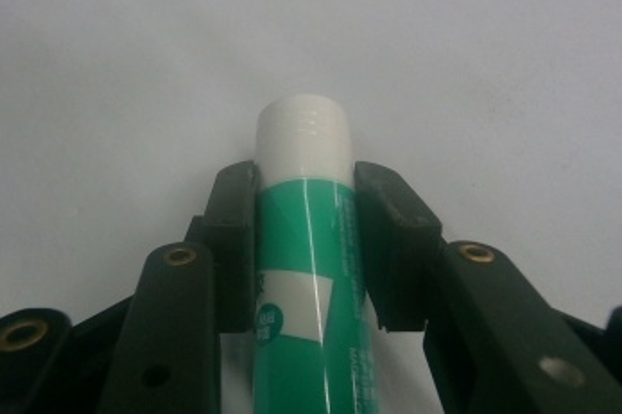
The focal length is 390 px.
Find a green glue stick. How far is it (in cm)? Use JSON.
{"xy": [312, 362], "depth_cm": 6.4}
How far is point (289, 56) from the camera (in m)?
0.143
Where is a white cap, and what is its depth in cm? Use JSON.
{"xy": [302, 131], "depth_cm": 8.5}
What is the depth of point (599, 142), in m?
0.126
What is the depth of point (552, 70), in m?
0.141
